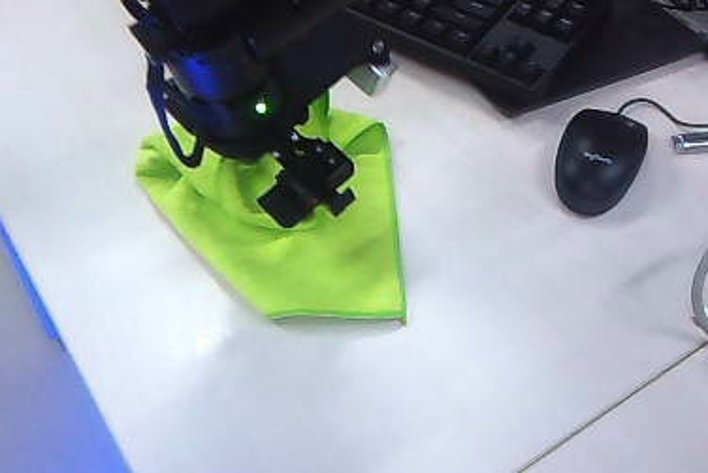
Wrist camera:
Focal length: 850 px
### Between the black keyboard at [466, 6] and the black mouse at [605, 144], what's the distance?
Looks like 7.1 inches.

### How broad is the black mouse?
Around 2.3 inches, I'd say.

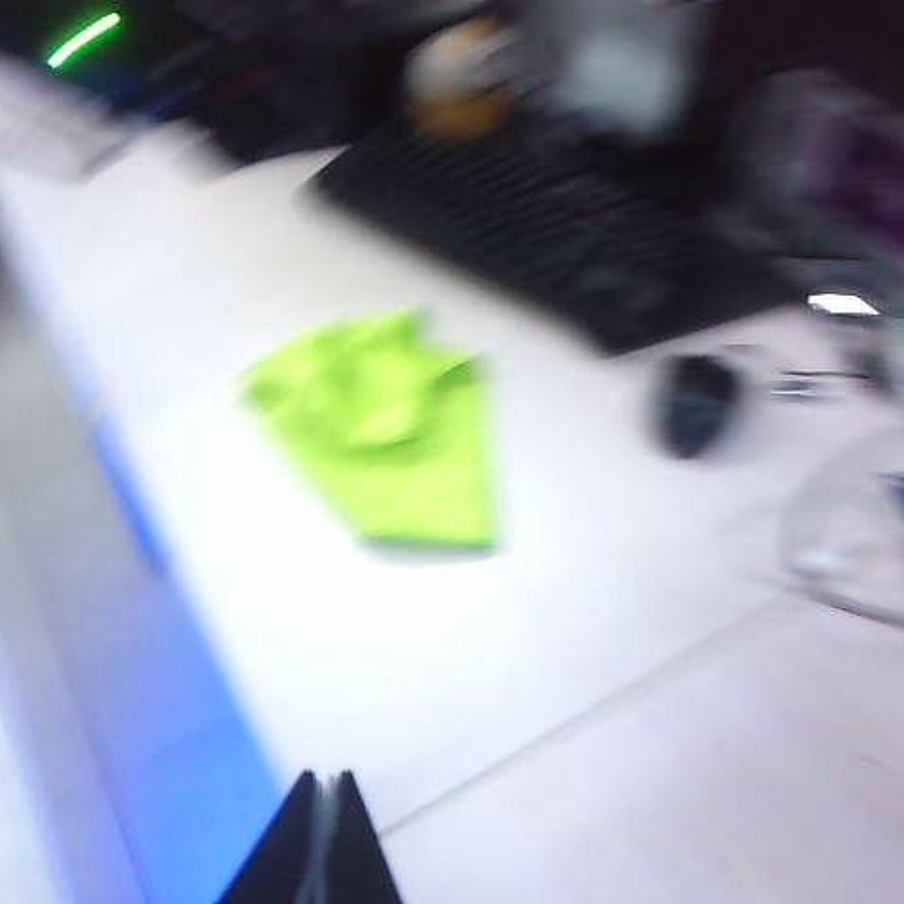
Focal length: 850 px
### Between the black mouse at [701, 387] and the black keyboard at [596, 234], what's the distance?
Looks like 7.1 inches.

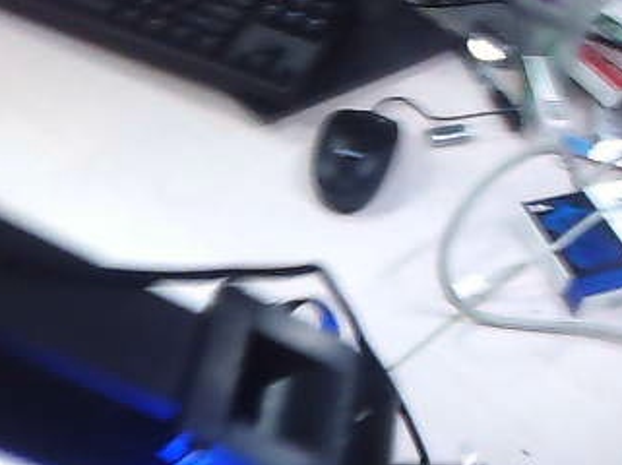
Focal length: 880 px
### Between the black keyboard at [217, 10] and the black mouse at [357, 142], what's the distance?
Looks like 7.0 inches.

